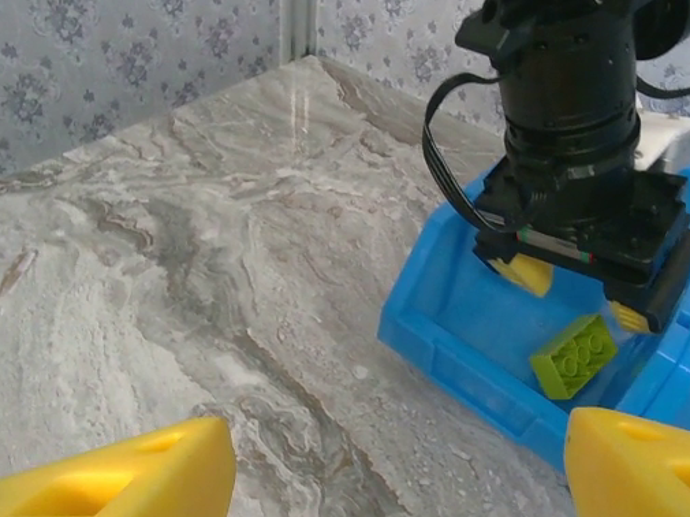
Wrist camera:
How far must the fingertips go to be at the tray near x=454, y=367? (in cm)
Approximately 23.2 cm.
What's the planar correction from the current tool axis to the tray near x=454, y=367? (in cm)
Right by 3.6 cm, then down by 13.5 cm.
